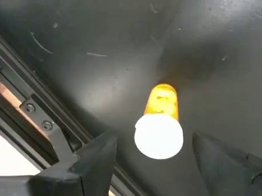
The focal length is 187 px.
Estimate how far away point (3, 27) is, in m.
0.156
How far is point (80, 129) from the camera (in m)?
0.181
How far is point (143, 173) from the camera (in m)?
0.206
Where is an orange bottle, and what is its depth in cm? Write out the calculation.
Pixel: (161, 121)
Endpoints: (137, 121), (178, 121)
Apparent size = 178 - 137 = 41 px
Real size: about 2.4 cm
Depth = focal length * real size / apparent size = 187 * 2.4 / 41 = 10.9 cm
